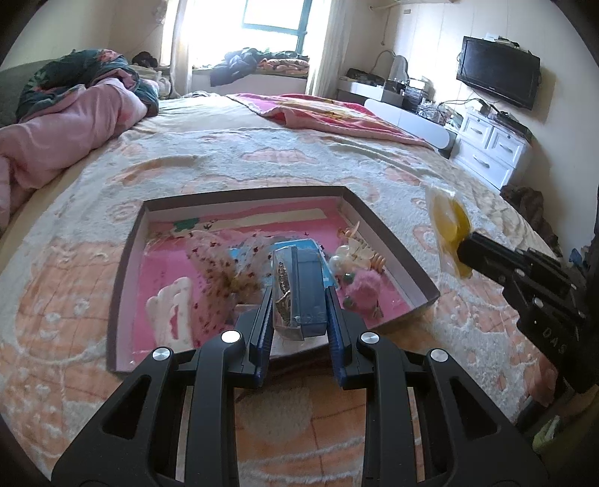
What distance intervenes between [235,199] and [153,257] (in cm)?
13.3

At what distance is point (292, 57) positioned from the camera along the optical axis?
2.231m

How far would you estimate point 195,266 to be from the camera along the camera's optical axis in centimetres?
18.4

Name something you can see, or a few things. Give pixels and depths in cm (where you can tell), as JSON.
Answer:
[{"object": "clear lid", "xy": [300, 289]}, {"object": "bed", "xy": [262, 157], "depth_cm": 48.1}, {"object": "dotted bow", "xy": [225, 270], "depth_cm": 19.0}, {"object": "box", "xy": [389, 240], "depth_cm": 27.0}, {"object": "pink pompom", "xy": [361, 289], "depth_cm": 20.3}, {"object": "white hair clip", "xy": [172, 311], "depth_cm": 15.7}]

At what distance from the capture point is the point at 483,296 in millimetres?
247

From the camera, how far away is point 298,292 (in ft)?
0.340

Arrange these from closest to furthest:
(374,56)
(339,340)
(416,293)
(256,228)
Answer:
(339,340), (416,293), (256,228), (374,56)

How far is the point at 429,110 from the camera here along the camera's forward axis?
1.666m

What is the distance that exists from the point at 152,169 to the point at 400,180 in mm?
558

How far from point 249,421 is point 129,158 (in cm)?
58.7

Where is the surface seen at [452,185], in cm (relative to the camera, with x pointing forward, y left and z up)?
(58.1, -47.1, 16.4)

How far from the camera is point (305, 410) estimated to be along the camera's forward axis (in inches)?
5.43

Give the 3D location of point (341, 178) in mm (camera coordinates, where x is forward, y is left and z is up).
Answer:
(466, -88, 127)

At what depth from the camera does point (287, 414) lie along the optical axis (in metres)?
0.133

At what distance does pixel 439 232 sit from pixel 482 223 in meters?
0.446

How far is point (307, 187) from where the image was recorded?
333 mm

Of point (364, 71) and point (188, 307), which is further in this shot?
point (364, 71)

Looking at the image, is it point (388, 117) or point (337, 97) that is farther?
point (337, 97)
